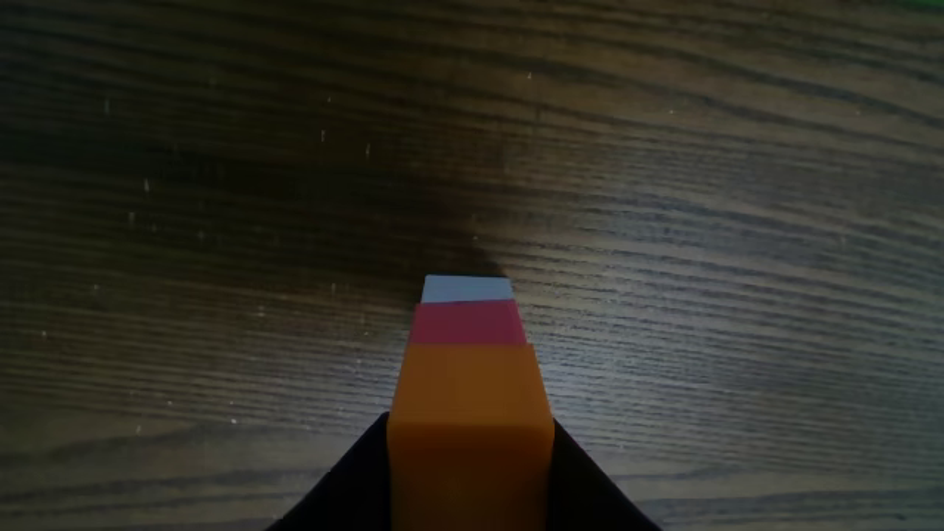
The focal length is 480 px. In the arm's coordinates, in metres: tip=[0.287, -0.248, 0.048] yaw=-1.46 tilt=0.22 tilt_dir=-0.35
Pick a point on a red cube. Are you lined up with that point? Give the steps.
Red cube: at (468, 322)
Going straight down, the gripper lands at: (462, 443)
Offset right in the picture ≈ 0.003 m
Offset up in the picture ≈ 0.018 m
Picture right, in the arm's axes = (cos(yaw), sin(yaw)) = (cos(-1.46), sin(-1.46)) = (0.111, -0.994)
Picture up, in the arm's axes = (-sin(yaw), cos(yaw)) = (0.994, 0.111)
Move = offset right × picture right + offset up × picture up = 0.003 × (0.111, -0.994) + 0.018 × (0.994, 0.111) = (0.018, -0.001) m
Goal = tip + move = (0.287, -0.248) + (0.018, -0.001) = (0.305, -0.249) m
Length of the move = √(0.018² + (-0.001)²) = 0.018 m
Lined up (within 0.02 m)? 0.018 < 0.02, so yes
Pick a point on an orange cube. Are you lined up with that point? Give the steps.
Orange cube: at (469, 397)
Going straight down, the gripper lands at: (462, 443)
Offset right in the picture ≈ 0.001 m
Offset up in the picture ≈ 0.016 m
Picture right, in the arm's axes = (cos(yaw), sin(yaw)) = (cos(-1.46), sin(-1.46)) = (0.111, -0.994)
Picture up, in the arm's axes = (-sin(yaw), cos(yaw)) = (0.994, 0.111)
Move = offset right × picture right + offset up × picture up = 0.001 × (0.111, -0.994) + 0.016 × (0.994, 0.111) = (0.016, 0.001) m
Goal = tip + move = (0.287, -0.248) + (0.016, 0.001) = (0.303, -0.247) m
Length of the move = √(0.016² + 0.001²) = 0.016 m
Lined up (within 0.02 m)? 0.016 < 0.02, so yes
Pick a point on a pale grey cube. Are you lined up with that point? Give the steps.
Pale grey cube: at (469, 289)
Going straight down, the gripper lands at: (462, 443)
Offset right in the picture ≈ 0.004 m
Offset up in the picture ≈ 0.018 m
Picture right, in the arm's axes = (cos(yaw), sin(yaw)) = (cos(-1.46), sin(-1.46)) = (0.111, -0.994)
Picture up, in the arm's axes = (-sin(yaw), cos(yaw)) = (0.994, 0.111)
Move = offset right × picture right + offset up × picture up = 0.004 × (0.111, -0.994) + 0.018 × (0.994, 0.111) = (0.018, -0.002) m
Goal = tip + move = (0.287, -0.248) + (0.018, -0.002) = (0.305, -0.250) m
Length of the move = √(0.018² + (-0.002)²) = 0.018 m
Lined up (within 0.02 m)? 0.018 < 0.02, so yes
